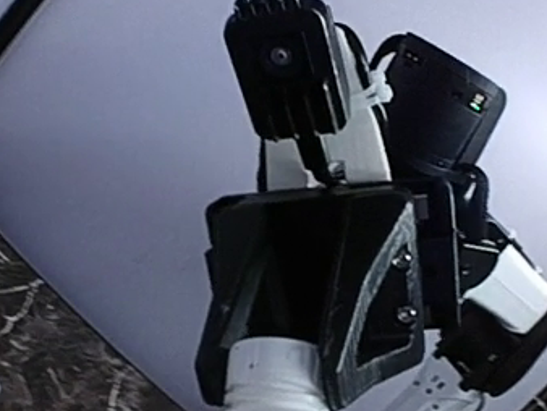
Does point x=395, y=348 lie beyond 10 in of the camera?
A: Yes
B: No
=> B
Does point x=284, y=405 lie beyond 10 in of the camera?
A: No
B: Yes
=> A
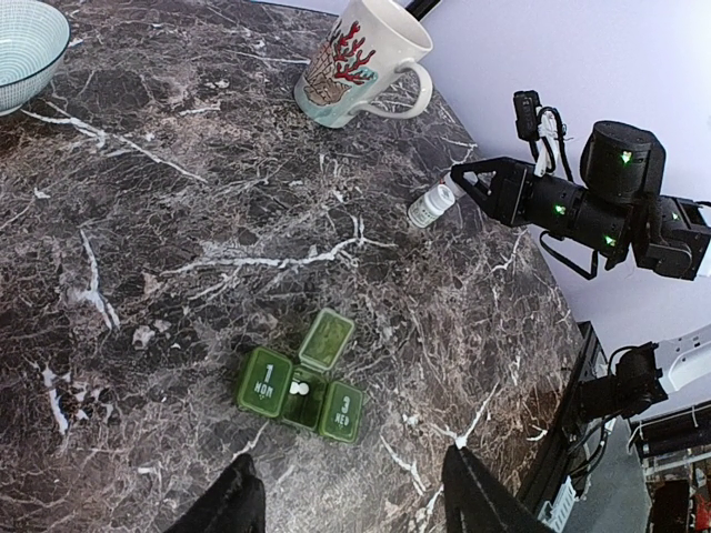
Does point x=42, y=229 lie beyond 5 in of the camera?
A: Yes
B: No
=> A
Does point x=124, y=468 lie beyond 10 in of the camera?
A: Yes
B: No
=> B
